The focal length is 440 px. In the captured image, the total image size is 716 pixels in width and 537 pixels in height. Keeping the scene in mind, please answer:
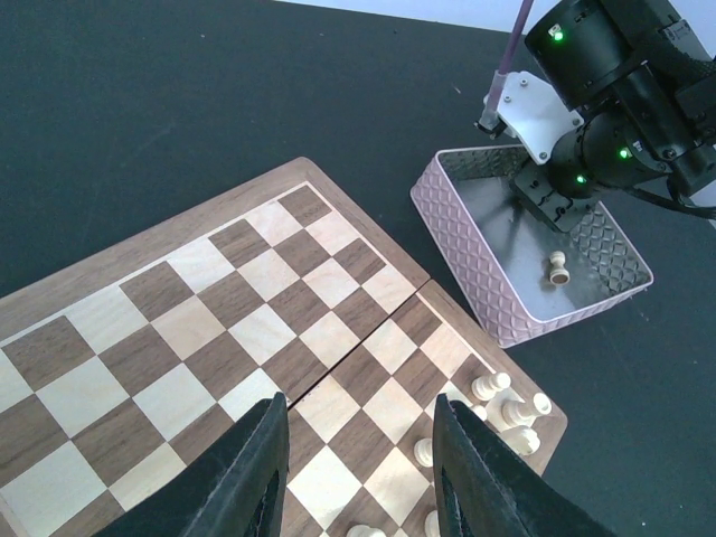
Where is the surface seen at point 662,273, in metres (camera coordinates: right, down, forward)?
(0.344, 0.003, 0.494)

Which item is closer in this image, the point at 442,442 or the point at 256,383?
the point at 442,442

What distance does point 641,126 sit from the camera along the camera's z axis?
0.26m

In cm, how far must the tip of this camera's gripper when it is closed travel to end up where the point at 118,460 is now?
17.3

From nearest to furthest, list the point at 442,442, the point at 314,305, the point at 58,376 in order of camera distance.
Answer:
the point at 442,442 < the point at 58,376 < the point at 314,305

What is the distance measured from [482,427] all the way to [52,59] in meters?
0.43

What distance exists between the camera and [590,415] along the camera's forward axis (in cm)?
35.2

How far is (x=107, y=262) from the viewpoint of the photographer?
0.26m

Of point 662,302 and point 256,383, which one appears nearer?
point 256,383

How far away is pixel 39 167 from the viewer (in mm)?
298

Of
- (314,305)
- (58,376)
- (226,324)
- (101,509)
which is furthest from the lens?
(314,305)

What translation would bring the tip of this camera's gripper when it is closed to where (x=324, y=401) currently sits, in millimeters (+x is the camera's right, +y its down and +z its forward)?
(-21, 43, 163)

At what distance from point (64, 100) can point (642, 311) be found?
556 mm

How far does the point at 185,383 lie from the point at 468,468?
0.21 metres

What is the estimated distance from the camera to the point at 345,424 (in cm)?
25.6

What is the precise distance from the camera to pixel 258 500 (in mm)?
75

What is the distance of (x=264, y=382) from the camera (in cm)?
25.2

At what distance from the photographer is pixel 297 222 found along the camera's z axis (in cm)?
31.9

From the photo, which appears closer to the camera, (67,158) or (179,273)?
(179,273)

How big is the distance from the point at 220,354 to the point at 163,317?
0.04 m

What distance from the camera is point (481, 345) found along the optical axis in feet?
1.05

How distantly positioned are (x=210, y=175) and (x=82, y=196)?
3.54 inches

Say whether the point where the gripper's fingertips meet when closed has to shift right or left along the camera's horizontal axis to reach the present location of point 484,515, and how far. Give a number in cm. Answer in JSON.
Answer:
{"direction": "right", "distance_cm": 1.6}

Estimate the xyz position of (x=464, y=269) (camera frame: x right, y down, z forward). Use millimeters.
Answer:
(88, -2, 368)

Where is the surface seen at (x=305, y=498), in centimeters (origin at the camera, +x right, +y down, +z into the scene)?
(-2.8, 11.9, 22.8)

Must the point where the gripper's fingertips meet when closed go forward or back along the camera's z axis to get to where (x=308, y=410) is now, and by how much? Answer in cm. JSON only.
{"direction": "forward", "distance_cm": 15.6}

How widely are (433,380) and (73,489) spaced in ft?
0.67
